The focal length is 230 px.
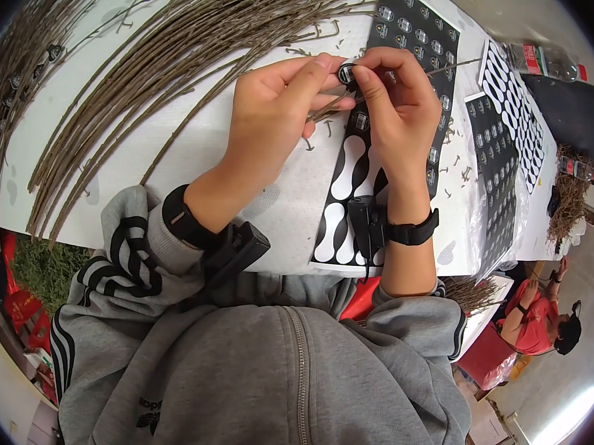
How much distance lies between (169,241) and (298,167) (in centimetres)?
14.4

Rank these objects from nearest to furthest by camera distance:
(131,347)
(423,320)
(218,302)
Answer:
(131,347)
(423,320)
(218,302)

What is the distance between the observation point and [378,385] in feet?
0.512

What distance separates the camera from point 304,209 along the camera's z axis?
0.257 m

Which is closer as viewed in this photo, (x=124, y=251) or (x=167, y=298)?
(x=124, y=251)

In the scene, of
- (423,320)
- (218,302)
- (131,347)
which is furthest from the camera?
(218,302)

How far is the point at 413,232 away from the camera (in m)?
0.212

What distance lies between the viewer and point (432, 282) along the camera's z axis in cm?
25.7

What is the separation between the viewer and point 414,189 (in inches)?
7.47

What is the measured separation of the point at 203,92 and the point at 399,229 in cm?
24.4

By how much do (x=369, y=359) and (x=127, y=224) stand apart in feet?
0.817

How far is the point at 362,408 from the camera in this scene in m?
0.149

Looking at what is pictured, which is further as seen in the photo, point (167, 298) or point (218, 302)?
point (218, 302)

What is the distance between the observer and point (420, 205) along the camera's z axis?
200mm

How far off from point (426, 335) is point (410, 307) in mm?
42

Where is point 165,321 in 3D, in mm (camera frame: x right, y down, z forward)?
(-132, 100, 186)

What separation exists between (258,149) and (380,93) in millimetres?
108

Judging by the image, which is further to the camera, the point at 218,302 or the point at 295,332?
the point at 218,302

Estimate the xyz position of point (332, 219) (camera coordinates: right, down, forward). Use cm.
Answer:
(4.1, -0.4, 26.6)

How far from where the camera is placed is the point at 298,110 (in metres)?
0.139

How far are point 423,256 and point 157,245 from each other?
10.86 inches

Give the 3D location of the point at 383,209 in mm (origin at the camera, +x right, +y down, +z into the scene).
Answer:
(97, -14, 244)

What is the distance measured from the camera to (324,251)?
0.275 m
